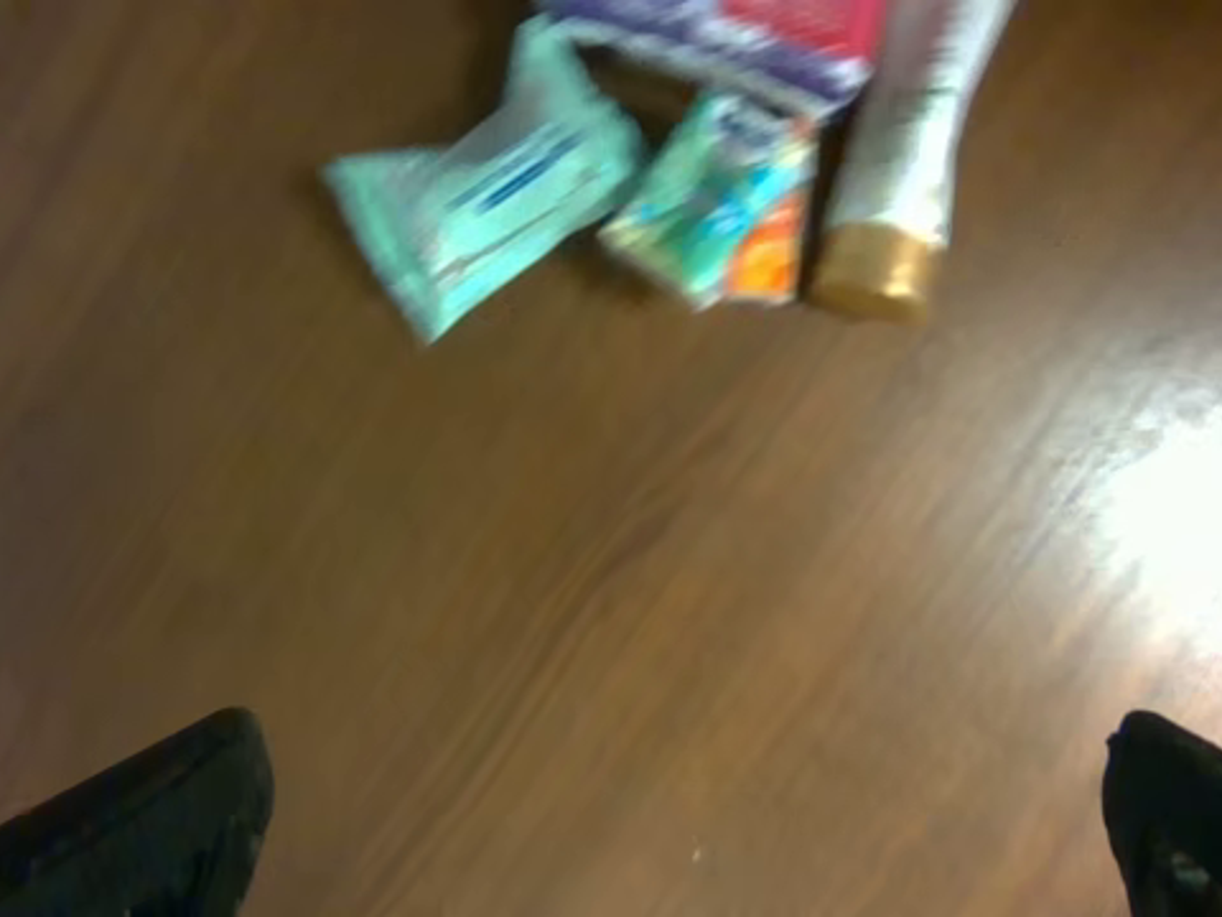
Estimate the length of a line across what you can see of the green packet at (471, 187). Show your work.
Real size ≈ 11.9 cm
Edge pixels: (371, 261), (599, 94)
Size in the image = √((599 − 371)² + (261 − 94)²) = 283 px
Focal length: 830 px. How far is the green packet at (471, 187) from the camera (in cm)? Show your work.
Depth = focal length × real size / size in the image = 830 × 11.9 / 283 = 34.9 cm
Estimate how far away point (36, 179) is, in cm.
37.0
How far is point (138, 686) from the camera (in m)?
0.380
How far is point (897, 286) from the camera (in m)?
0.333
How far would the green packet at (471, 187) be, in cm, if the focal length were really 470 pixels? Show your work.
Depth = focal length × real size / size in the image = 470 × 11.9 / 283 = 19.8 cm
